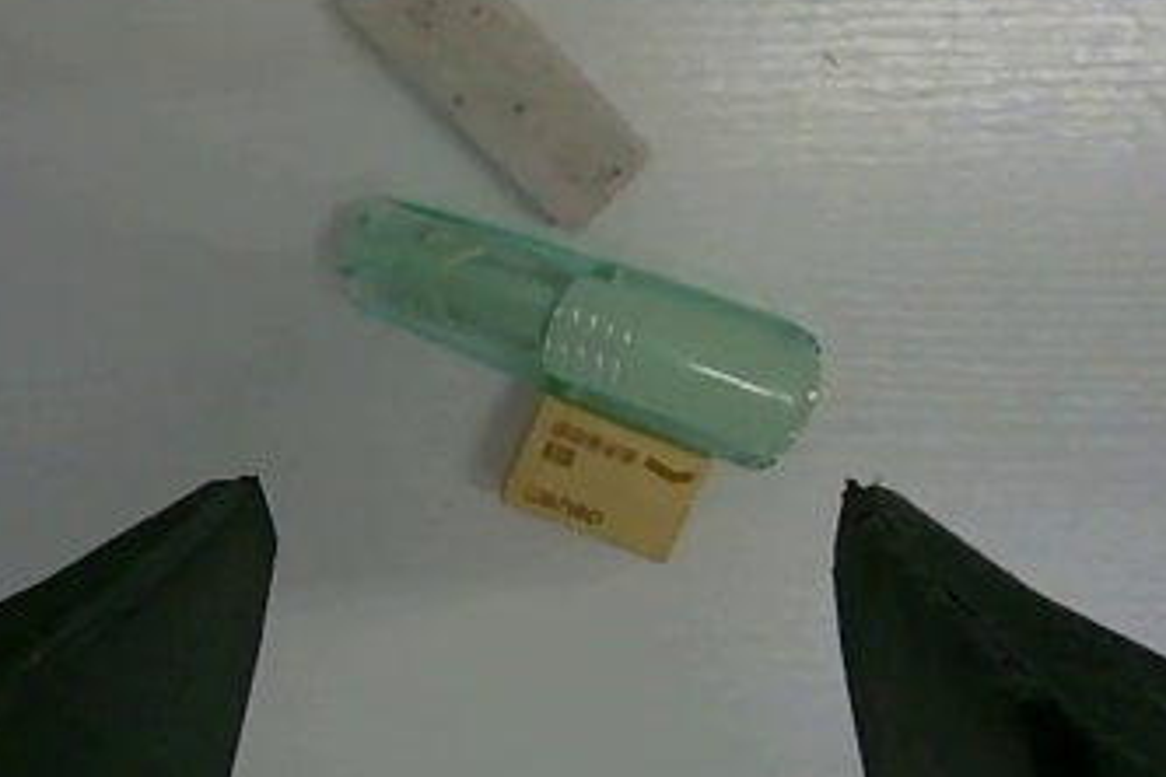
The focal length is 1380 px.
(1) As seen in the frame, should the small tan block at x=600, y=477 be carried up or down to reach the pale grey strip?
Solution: up
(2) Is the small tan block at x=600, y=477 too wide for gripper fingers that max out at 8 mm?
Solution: yep
